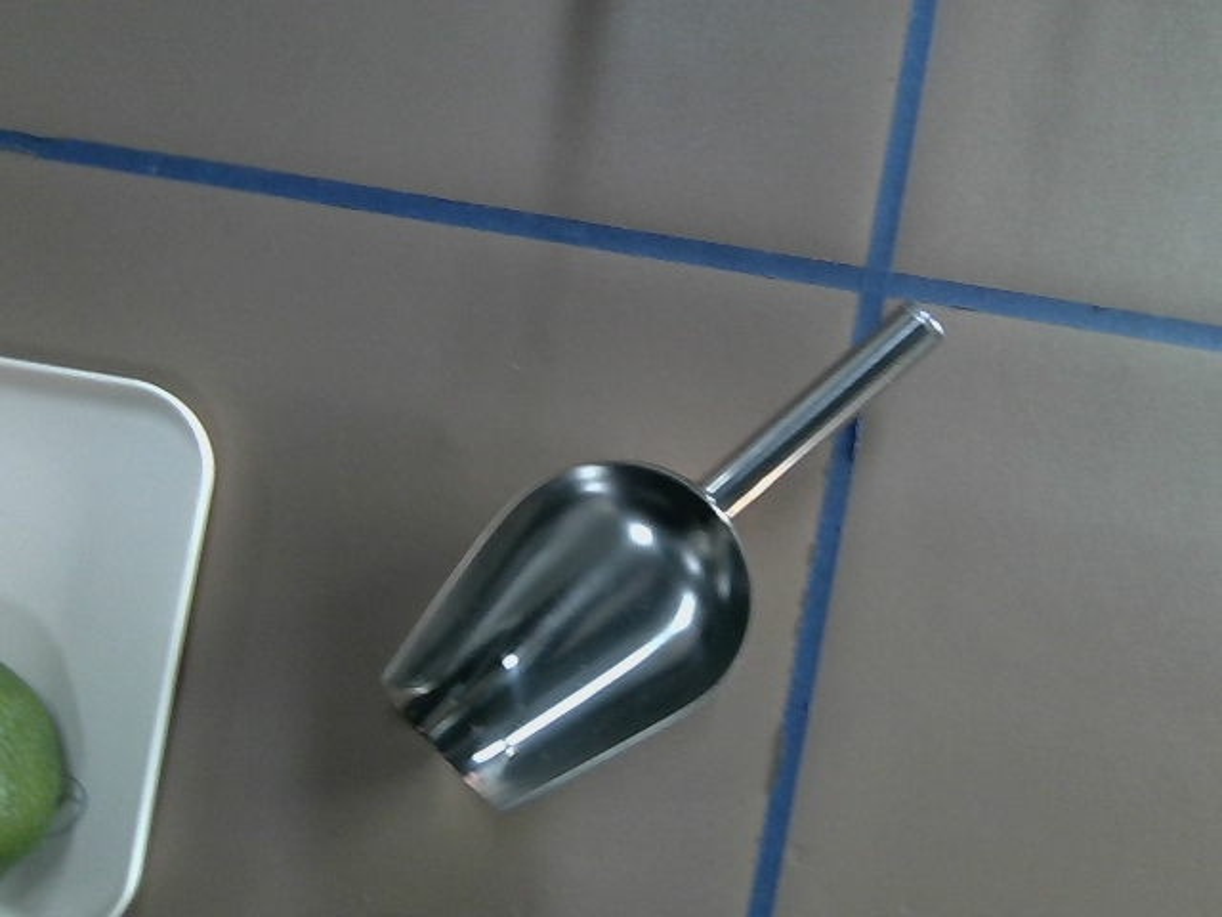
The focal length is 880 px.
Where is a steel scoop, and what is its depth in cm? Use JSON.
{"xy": [592, 612], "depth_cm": 31.6}
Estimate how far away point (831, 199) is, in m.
0.348
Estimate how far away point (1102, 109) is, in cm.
34.8
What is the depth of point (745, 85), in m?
0.348
